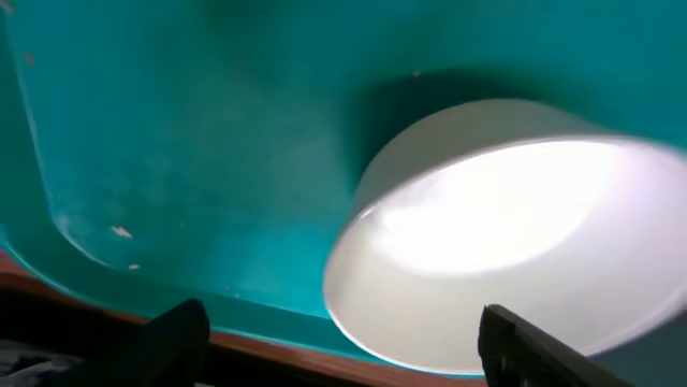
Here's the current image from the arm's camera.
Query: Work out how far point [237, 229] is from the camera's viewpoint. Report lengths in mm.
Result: It's roughly 173 millimeters from the lens.
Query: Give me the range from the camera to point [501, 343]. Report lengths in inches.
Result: Depth: 3.3 inches.
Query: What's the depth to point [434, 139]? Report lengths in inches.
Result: Somewhere near 4.2 inches.
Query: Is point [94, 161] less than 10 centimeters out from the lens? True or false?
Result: False.
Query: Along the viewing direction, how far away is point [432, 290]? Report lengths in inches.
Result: Looks like 6.8 inches.
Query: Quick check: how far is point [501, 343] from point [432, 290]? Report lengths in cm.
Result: 9.0 centimeters or so.
